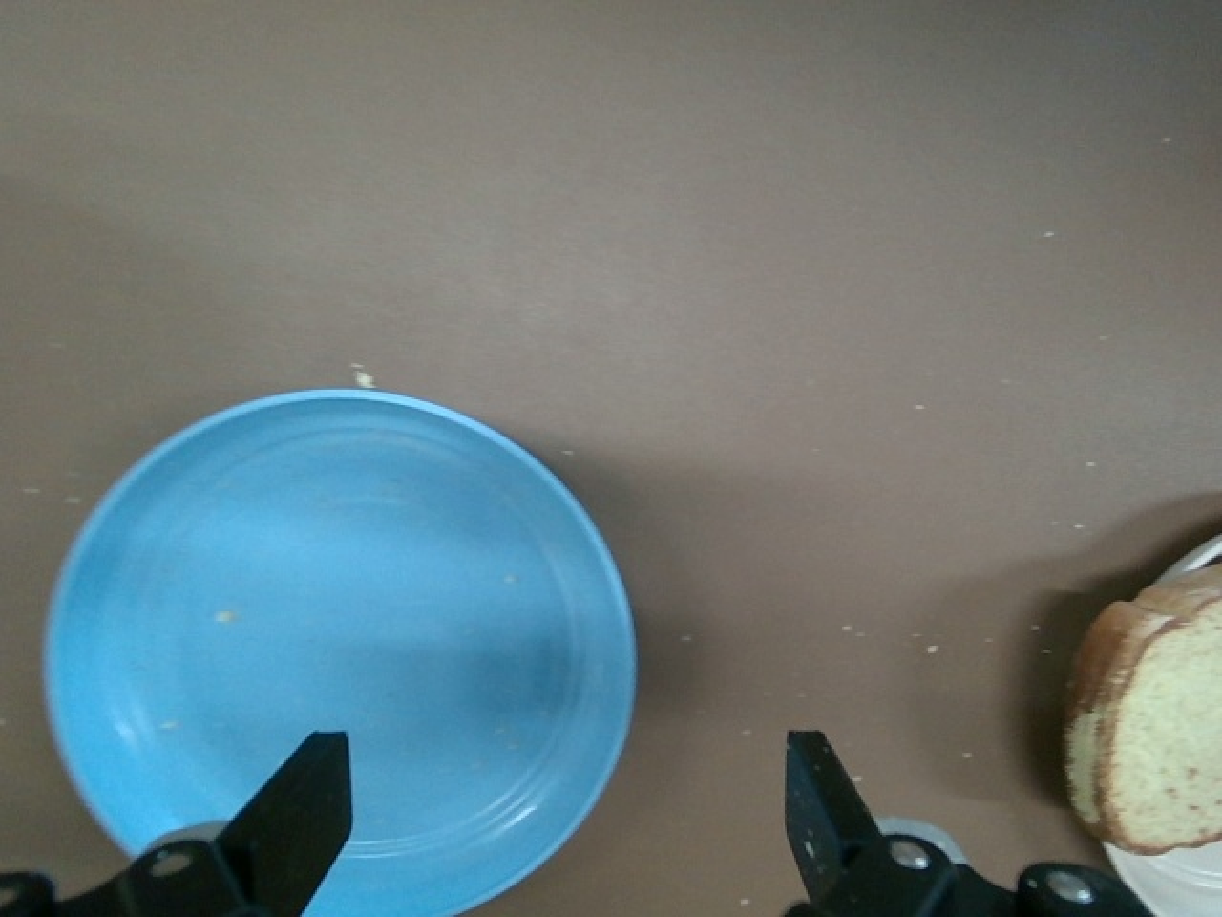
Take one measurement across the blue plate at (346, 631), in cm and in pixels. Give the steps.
Real size ≈ 19.8 cm
Edge pixels: (69, 556), (622, 746)
Size in the image = √((622 - 69)² + (746 - 556)²) = 585 px
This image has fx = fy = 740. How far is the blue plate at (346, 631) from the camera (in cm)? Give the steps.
Distance from the camera = focal length × real size / size in the image = 740 × 19.8 / 585 = 25.0 cm
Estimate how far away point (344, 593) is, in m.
0.273
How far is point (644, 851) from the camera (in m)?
0.305
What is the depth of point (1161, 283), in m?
0.301
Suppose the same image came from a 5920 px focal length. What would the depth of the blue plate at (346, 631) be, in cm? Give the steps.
Distance from the camera = focal length × real size / size in the image = 5920 × 19.8 / 585 = 200.4 cm
